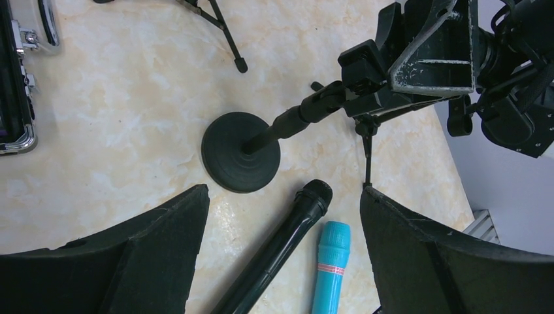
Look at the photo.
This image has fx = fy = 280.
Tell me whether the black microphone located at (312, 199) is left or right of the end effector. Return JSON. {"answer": "right"}
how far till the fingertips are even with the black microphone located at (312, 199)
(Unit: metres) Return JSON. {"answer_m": 0.122}
